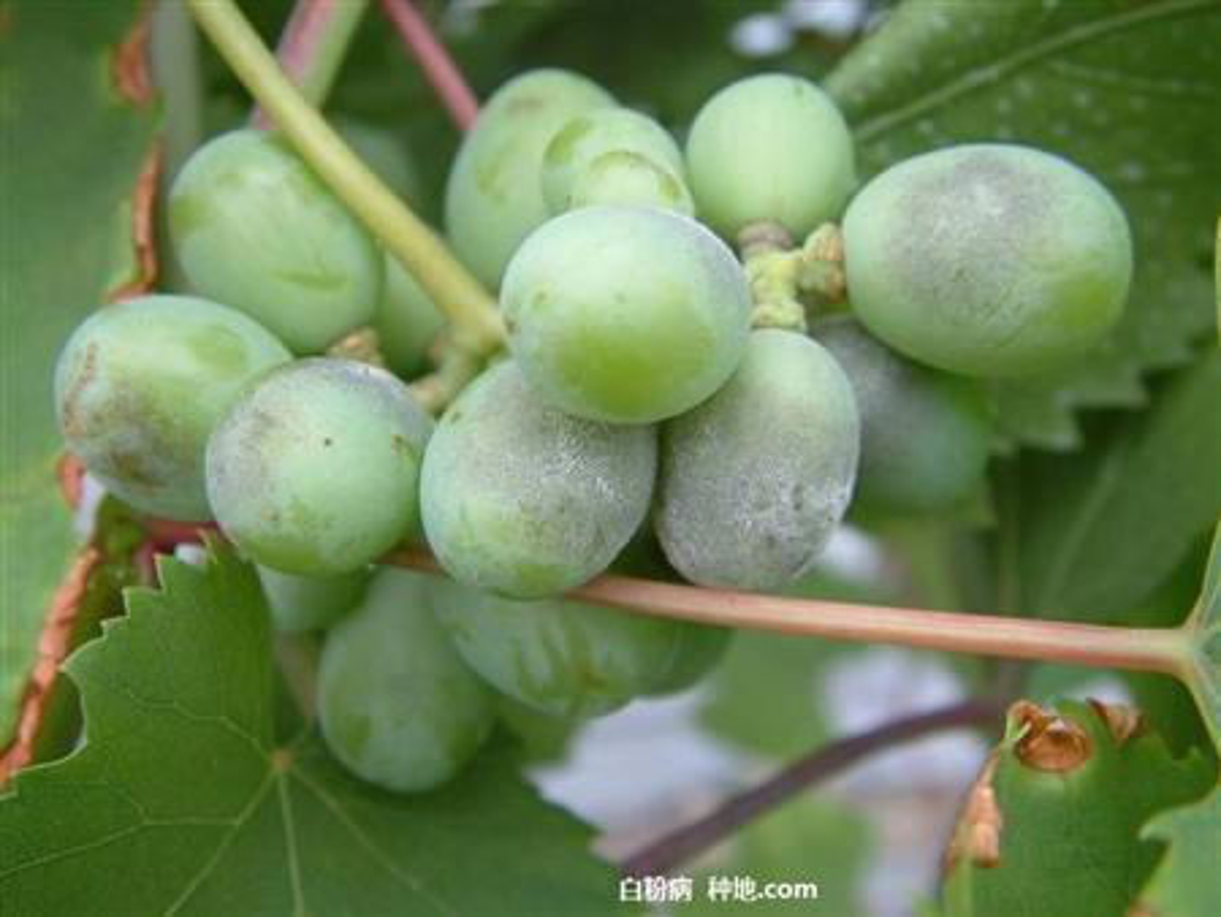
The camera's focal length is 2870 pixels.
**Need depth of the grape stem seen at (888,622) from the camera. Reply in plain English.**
0.187m from the camera.

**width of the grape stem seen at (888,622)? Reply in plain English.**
Approximately 0.002m.

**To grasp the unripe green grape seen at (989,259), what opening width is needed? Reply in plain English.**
Probably around 0.016m.

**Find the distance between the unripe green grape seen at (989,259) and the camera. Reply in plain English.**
About 0.194m.

